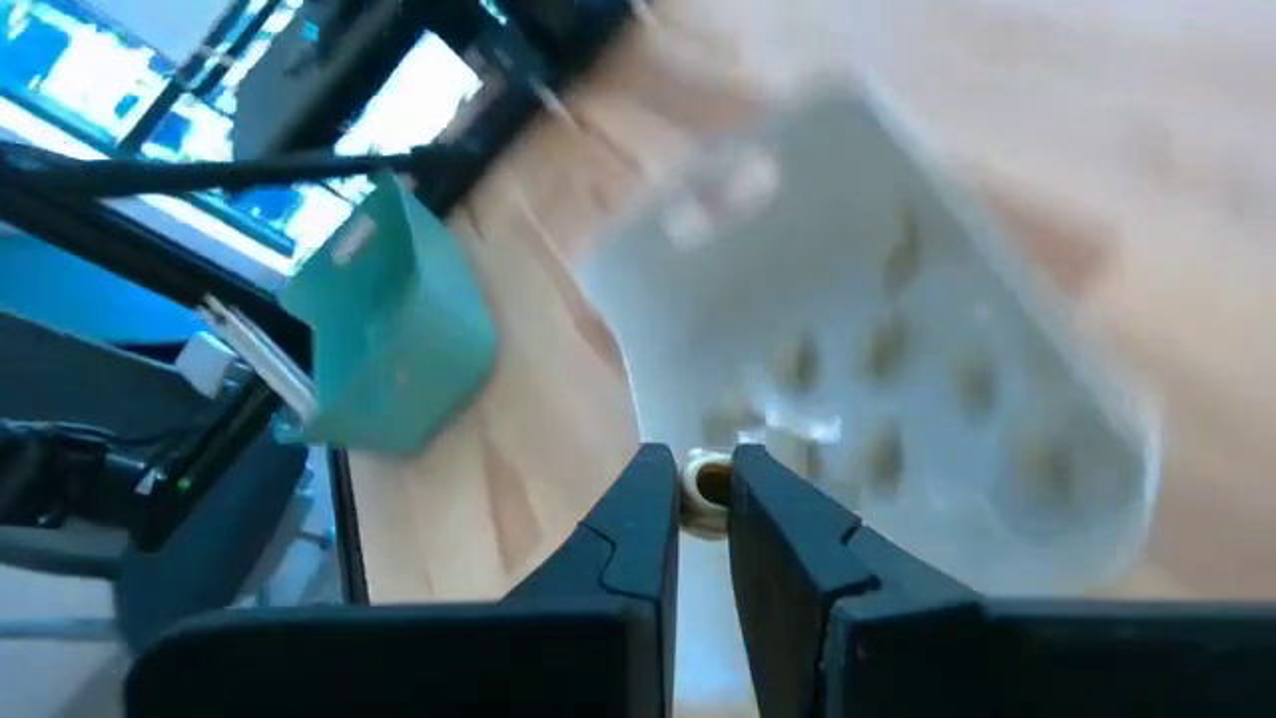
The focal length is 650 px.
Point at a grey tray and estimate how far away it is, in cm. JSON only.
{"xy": [938, 379], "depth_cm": 24.9}
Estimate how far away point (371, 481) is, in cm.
46.2
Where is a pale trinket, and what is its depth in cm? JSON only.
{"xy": [702, 489], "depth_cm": 10.0}
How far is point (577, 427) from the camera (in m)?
0.361
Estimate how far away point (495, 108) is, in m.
0.578
